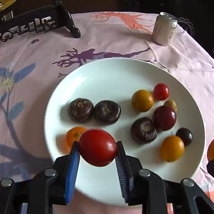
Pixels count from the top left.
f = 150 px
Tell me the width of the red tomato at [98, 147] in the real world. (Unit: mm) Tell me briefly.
Width-wise, the red tomato at [98, 147] comes in at 30 mm.
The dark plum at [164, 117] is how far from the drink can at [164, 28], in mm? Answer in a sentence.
The drink can at [164, 28] and the dark plum at [164, 117] are 278 mm apart.
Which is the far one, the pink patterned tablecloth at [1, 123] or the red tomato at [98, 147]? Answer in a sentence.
Checking the pink patterned tablecloth at [1, 123] against the red tomato at [98, 147], the farther from the camera turns out to be the pink patterned tablecloth.
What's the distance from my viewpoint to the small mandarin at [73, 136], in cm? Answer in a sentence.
From the lens, the small mandarin at [73, 136] is about 18.5 cm away.
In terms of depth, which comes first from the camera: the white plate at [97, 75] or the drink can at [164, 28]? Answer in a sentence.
The nearer to the camera, of the white plate at [97, 75] and the drink can at [164, 28], is the white plate.
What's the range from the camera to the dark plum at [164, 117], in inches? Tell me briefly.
The dark plum at [164, 117] sits 8.0 in from the camera.
